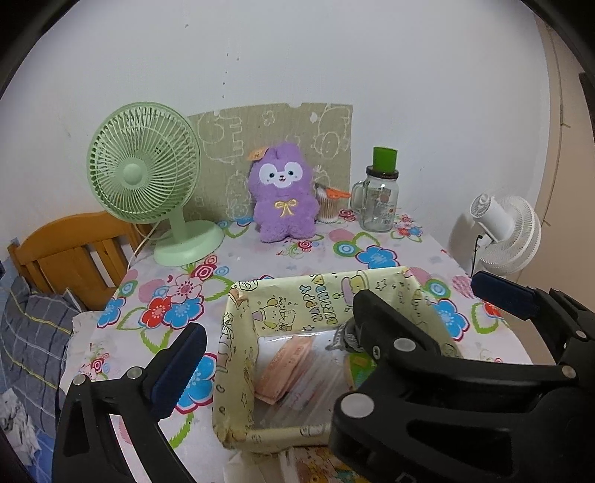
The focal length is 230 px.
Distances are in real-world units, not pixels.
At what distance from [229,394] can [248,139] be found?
19.97 inches

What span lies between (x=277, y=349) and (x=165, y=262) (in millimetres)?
317

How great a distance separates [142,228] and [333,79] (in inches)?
23.97

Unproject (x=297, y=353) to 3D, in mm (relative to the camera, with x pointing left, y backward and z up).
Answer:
(2, -231, -100)

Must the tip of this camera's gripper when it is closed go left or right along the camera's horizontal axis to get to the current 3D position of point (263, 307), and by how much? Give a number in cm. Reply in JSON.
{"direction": "left", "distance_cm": 3.9}

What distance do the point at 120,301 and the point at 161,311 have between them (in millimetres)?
117

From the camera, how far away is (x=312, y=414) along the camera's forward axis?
0.614 feet

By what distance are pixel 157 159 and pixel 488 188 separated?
1002mm

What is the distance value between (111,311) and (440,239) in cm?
97.4

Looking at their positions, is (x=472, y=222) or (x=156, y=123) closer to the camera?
(x=156, y=123)

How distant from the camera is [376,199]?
1.480 feet

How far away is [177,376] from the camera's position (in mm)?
76

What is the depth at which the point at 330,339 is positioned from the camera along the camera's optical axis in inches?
10.41

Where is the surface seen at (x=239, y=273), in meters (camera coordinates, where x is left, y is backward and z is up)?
(0.107, -0.394, -0.025)

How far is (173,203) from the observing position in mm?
340

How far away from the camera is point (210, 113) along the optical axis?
0.418m

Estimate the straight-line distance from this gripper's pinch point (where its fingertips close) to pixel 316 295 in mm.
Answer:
110

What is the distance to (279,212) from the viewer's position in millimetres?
445

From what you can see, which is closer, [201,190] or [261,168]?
[261,168]

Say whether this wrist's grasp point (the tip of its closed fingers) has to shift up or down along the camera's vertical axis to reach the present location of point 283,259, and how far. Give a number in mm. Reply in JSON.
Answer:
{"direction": "up", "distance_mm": 35}

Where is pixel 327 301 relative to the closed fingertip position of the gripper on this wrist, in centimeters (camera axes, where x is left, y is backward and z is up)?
(-3.1, -11.6, -1.2)

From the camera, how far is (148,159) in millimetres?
260

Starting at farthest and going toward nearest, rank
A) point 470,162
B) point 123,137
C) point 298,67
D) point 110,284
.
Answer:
point 110,284 > point 470,162 > point 298,67 > point 123,137

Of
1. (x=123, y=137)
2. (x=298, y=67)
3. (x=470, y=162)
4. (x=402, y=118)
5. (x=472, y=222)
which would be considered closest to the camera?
(x=123, y=137)

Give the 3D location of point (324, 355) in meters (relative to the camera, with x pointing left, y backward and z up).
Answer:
(-0.028, -0.243, -0.109)

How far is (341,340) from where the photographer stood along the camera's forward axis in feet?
0.840
